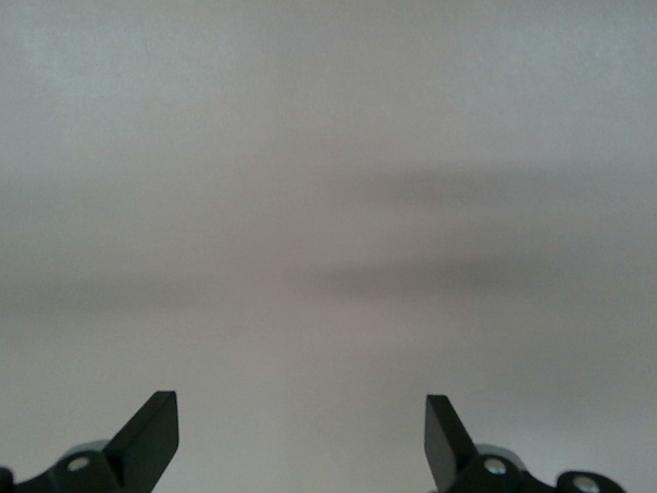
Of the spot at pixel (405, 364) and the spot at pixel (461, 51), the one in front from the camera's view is the spot at pixel (461, 51).
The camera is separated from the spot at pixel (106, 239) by 387 mm.
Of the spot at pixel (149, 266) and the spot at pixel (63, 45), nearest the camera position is the spot at pixel (63, 45).
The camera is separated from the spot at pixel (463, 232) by 403 mm.
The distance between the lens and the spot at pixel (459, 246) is 407 mm.
